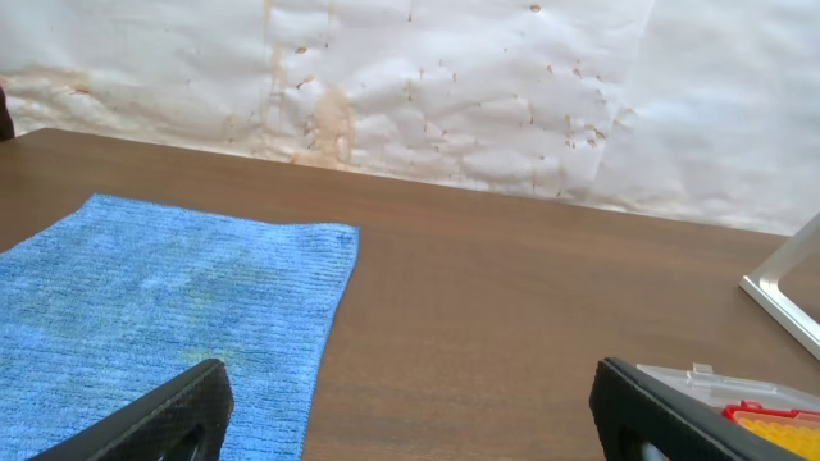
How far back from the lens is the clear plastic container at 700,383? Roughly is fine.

333 mm.

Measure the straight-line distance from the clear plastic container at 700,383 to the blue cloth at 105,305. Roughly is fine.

474 mm.

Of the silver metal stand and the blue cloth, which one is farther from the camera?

The silver metal stand.

